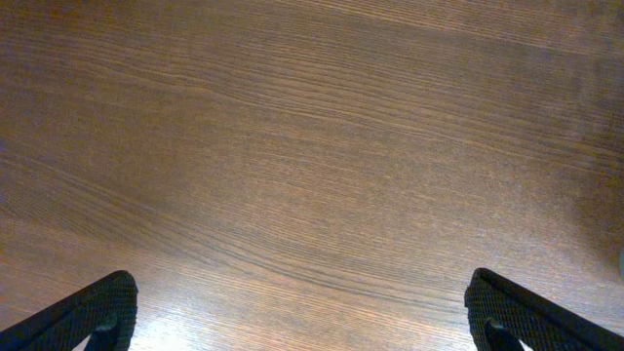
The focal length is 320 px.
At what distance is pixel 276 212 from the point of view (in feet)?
1.048

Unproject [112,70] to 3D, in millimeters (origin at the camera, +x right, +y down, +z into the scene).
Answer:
(-215, -113, 336)

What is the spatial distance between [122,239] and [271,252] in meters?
0.162

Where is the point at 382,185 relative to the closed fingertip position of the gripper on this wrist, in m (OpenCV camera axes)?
(0.069, -0.025, 0.214)

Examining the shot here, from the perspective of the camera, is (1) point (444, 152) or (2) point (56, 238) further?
(2) point (56, 238)

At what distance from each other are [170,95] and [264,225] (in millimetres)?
169

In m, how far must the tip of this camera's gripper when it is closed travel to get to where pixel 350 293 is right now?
0.235

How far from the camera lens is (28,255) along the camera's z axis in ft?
1.133

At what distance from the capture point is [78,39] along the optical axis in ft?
1.113

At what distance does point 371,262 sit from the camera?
310 millimetres

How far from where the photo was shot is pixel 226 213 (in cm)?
32.4

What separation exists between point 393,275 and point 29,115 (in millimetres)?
425

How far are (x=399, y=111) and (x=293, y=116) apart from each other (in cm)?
10.3

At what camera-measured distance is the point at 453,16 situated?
30.2 cm

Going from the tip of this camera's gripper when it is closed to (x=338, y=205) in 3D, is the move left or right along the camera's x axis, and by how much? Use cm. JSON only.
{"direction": "right", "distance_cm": 2.6}

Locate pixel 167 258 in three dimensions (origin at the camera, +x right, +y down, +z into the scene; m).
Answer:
(-0.153, 0.086, 0.330)

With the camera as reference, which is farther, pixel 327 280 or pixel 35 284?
pixel 35 284

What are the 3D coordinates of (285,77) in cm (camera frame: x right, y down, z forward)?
(-2.8, -9.9, 31.8)

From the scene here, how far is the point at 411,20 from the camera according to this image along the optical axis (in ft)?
1.003

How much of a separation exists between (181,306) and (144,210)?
0.356 feet

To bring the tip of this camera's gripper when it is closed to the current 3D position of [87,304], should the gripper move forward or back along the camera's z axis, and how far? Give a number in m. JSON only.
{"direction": "back", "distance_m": 0.029}

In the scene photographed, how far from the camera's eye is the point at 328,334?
1.032ft

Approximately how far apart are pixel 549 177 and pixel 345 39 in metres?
0.235

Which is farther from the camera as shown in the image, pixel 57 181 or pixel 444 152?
pixel 57 181

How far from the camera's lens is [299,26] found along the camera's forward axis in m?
0.316
